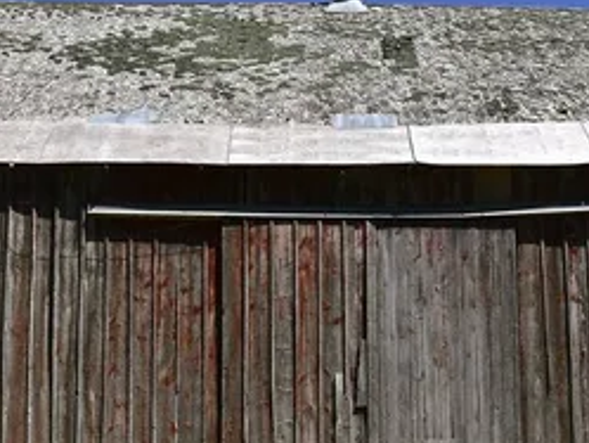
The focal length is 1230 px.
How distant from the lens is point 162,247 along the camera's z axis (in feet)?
55.2

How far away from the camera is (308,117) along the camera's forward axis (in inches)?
697

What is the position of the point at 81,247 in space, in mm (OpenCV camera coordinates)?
(-2849, 351, 16754)

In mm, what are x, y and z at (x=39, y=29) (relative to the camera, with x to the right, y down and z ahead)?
(-4158, -3128, 20485)

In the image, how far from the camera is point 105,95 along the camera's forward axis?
18097mm

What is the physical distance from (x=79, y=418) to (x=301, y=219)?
156 inches

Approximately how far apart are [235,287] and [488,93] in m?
4.99

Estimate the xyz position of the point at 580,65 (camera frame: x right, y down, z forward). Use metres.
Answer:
(4.58, -2.50, 19.47)

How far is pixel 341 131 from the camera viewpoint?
17329 millimetres

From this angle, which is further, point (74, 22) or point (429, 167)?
point (74, 22)

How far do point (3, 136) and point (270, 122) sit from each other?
366 cm

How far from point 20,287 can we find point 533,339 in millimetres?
6971

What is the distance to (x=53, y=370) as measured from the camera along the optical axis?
1656 cm

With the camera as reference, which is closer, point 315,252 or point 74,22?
point 315,252

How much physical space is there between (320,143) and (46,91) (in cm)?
423

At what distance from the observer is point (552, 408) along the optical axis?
16.7 m

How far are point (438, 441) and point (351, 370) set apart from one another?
1.52 meters

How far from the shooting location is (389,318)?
16729 millimetres

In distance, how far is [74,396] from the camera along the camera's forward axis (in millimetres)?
16506

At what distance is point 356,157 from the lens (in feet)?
55.2
